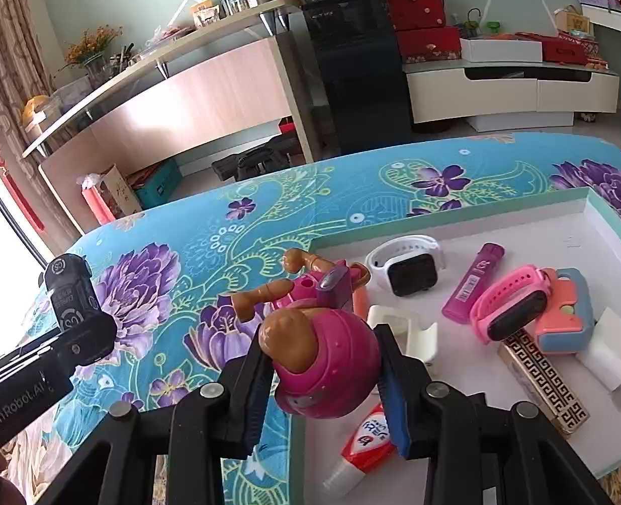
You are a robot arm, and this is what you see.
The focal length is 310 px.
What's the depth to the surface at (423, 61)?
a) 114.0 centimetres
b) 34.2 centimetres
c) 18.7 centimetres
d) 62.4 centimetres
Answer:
a)
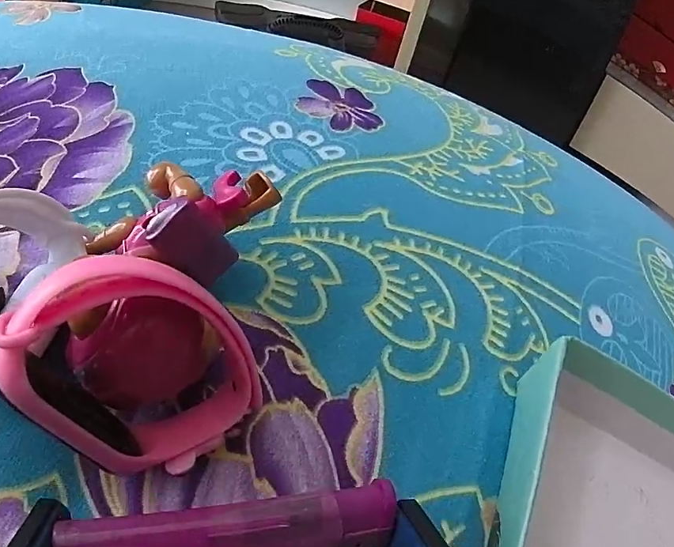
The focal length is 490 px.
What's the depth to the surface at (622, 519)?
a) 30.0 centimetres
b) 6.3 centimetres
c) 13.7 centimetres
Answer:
c)
